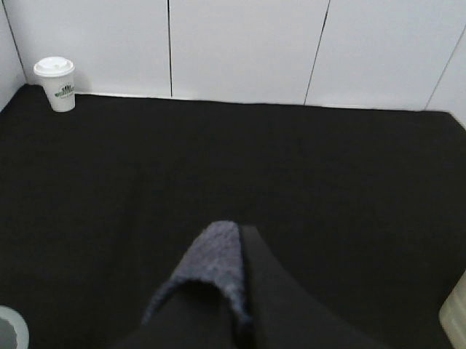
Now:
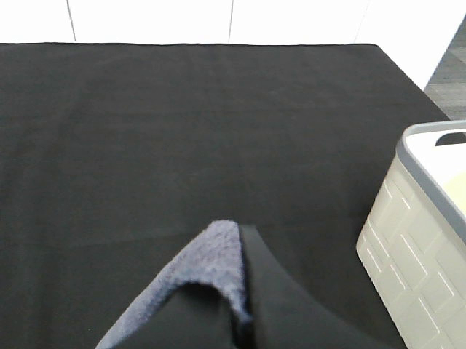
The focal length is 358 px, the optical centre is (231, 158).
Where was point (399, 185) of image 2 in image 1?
out of view
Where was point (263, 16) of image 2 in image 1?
[339, 82]
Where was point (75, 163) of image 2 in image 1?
[179, 209]
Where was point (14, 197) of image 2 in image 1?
[132, 236]
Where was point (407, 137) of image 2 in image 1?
out of view
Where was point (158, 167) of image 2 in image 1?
[249, 219]
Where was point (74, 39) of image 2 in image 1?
[171, 95]
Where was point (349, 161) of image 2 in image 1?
[427, 228]
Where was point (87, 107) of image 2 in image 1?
[186, 159]
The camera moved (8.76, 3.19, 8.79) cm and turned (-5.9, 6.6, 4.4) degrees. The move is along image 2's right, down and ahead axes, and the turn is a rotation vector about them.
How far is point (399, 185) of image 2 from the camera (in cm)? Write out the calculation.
Same point in image 1: out of view, so can't triangulate
Estimated depth ≈ 43.7 cm
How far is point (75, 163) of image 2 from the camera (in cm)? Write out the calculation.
Same point in image 1: (179, 209)
Lens distortion: small
Corrected for the turn = (179, 209) rotated by (5.9, -6.6, -4.4) degrees = (139, 178)
Disparity in x = 139 − 75 = 64 px
Pixels from centre = 139 − 231 = -92 px
Depth = (focal length × move right − pixels from centre × move ahead) / disparity = (358 × 8.76 − (-92) × 8.79) / 64 = (3136.08 − (-808.68)) / 64 = 3944.76 / 64 = 61.6 cm
